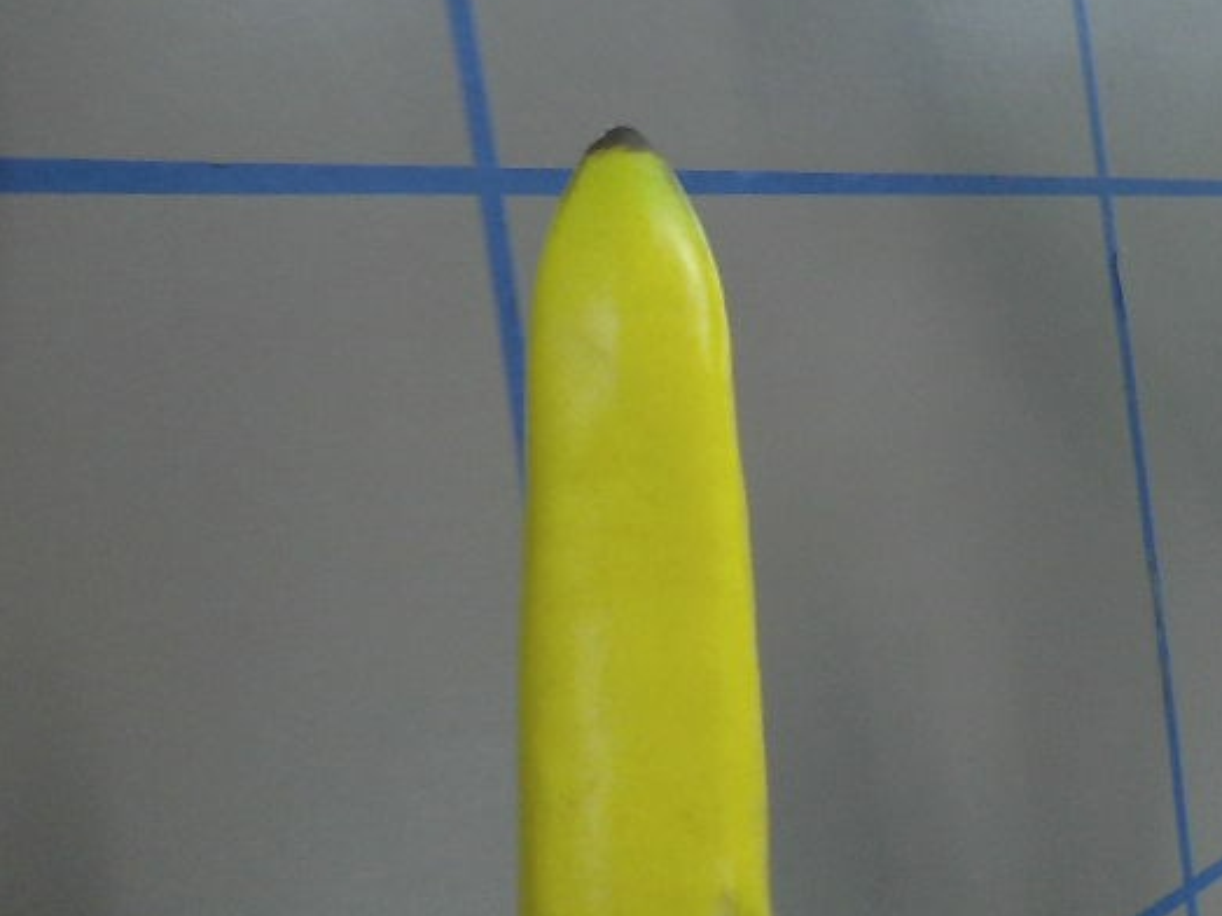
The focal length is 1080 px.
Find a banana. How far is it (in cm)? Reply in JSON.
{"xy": [646, 762], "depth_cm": 15.9}
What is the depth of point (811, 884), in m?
0.460
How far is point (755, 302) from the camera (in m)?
0.459
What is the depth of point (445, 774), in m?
0.370
